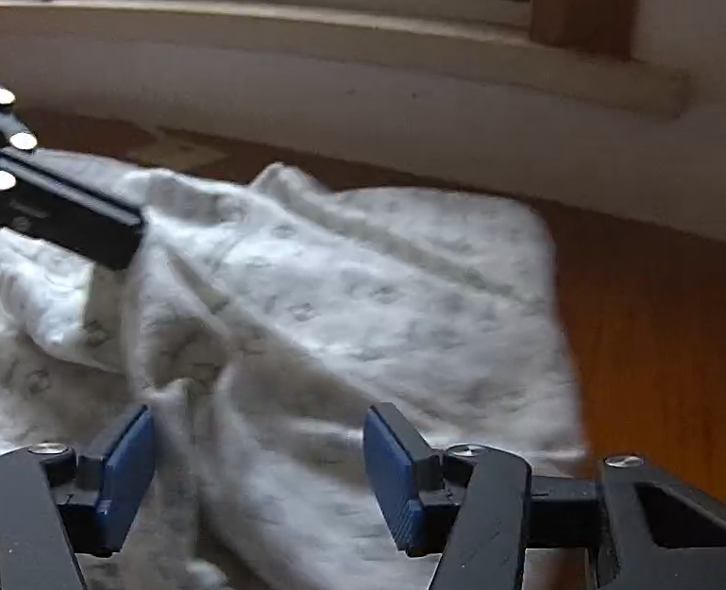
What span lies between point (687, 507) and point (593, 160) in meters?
0.464

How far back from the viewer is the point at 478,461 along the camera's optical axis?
9.8 centimetres

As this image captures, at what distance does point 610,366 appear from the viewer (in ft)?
1.107

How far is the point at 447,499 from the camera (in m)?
0.096

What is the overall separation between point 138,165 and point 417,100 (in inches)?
8.85

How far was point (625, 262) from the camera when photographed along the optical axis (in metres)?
0.445

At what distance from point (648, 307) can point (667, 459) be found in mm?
136

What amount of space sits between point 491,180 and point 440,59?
0.108 m

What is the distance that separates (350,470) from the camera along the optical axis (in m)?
0.219

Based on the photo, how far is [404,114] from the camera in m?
0.549

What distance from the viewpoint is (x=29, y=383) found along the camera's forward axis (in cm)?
25.6

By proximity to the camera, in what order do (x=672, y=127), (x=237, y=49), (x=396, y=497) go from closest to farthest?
(x=396, y=497) < (x=672, y=127) < (x=237, y=49)

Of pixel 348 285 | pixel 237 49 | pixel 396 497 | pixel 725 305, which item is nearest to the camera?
pixel 396 497

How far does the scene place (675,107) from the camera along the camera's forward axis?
1.445ft

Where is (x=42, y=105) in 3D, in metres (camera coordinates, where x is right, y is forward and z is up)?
(-0.336, 0.681, 0.201)

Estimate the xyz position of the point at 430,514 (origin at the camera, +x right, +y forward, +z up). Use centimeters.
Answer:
(1.0, 9.5, -3.0)

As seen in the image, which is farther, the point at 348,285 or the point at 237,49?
the point at 237,49

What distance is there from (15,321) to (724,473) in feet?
1.022

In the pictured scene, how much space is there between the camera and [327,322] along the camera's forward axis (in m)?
0.283

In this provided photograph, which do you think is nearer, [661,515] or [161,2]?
[661,515]

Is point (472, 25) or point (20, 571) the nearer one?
point (20, 571)

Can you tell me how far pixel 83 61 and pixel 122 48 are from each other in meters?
0.055

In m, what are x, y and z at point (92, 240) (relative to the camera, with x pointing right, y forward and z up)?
(-0.087, 0.219, 0.017)
